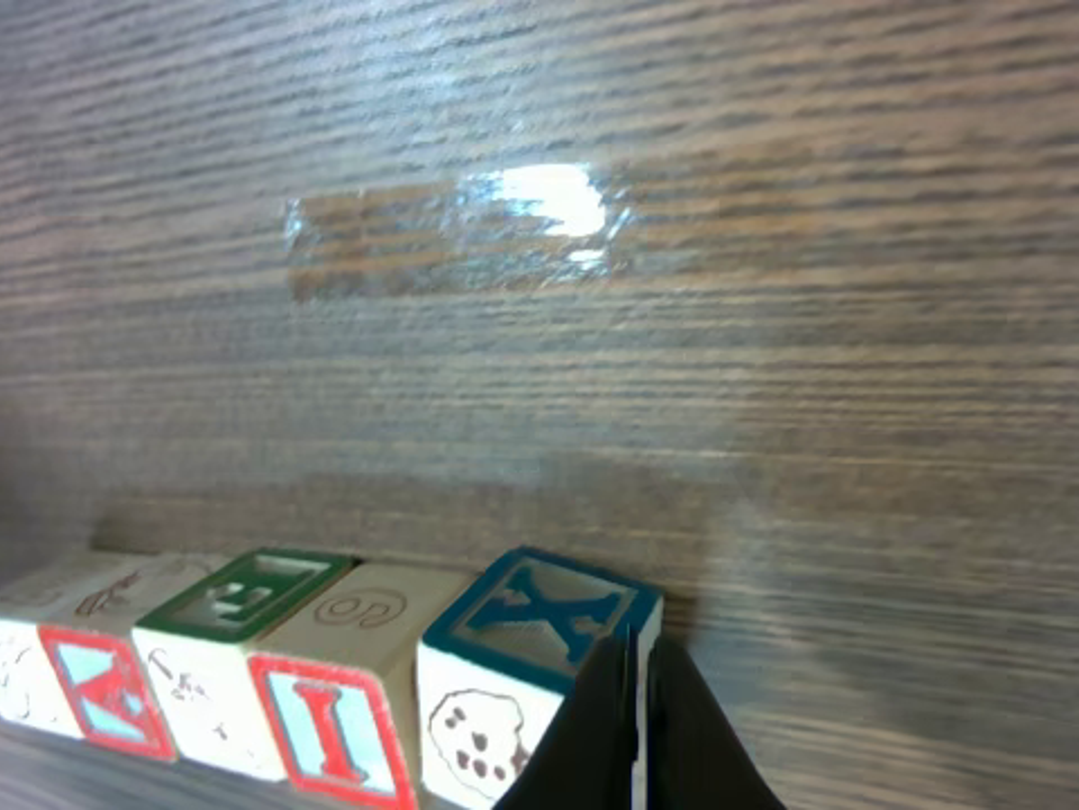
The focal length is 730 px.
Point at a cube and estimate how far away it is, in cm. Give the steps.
Location: (504, 649)
Edge pixels: (423, 741), (621, 578)
Apparent size = √((621 - 423)² + (741 - 578)²) = 256 px
Real size ≈ 3.9 cm
Distance from the camera = focal length × real size / apparent size = 730 × 3.9 / 256 = 11.1 cm
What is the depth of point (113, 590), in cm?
15.3
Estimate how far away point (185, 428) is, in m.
0.153
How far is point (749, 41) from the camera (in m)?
0.093
